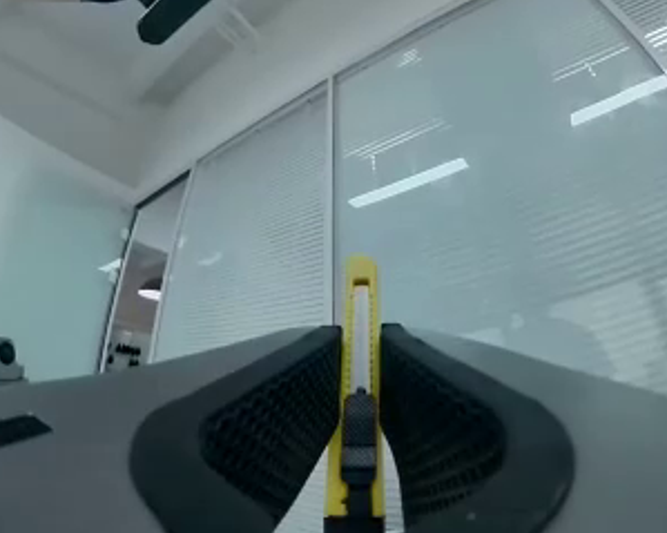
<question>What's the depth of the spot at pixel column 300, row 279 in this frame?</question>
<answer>The spot at pixel column 300, row 279 sits 115.7 cm from the camera.</answer>
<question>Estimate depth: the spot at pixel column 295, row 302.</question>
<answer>Along the camera's viewing axis, the spot at pixel column 295, row 302 is 114.2 cm out.</answer>
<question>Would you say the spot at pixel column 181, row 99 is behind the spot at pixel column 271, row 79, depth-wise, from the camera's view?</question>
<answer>yes</answer>
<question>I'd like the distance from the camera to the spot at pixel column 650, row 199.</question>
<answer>The spot at pixel column 650, row 199 is at a depth of 54.9 cm.</answer>
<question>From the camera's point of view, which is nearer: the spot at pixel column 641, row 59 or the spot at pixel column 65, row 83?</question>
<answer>In the comparison between the spot at pixel column 641, row 59 and the spot at pixel column 65, row 83, the closer to the camera is the spot at pixel column 641, row 59.</answer>
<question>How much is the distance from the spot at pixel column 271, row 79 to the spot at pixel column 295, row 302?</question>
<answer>Taking depth into account, the spot at pixel column 271, row 79 and the spot at pixel column 295, row 302 are 130.2 cm apart.</answer>
